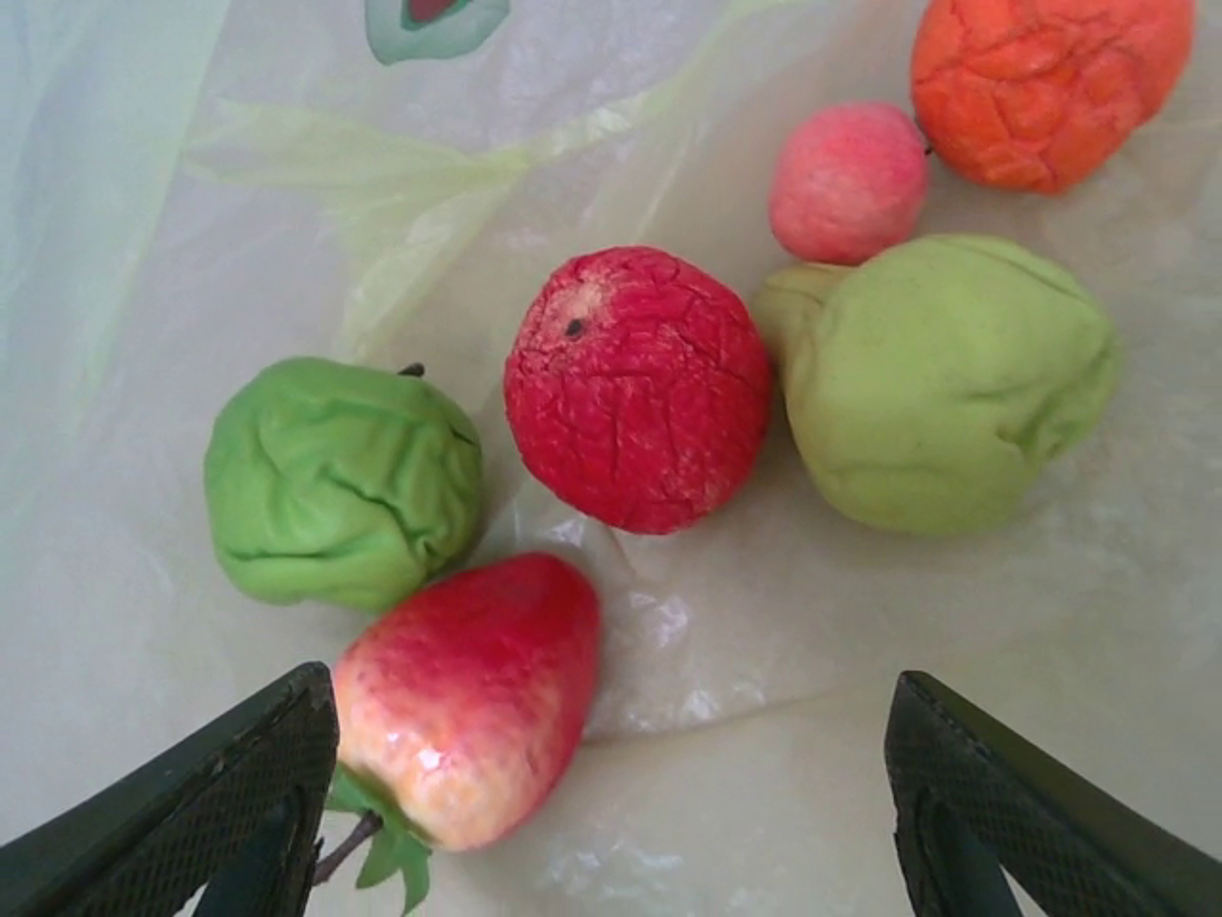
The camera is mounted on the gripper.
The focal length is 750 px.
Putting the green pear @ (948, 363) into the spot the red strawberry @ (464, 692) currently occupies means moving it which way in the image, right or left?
left
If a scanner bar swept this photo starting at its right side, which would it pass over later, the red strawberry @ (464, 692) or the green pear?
the red strawberry
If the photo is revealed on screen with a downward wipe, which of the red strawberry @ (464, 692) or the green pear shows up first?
the green pear
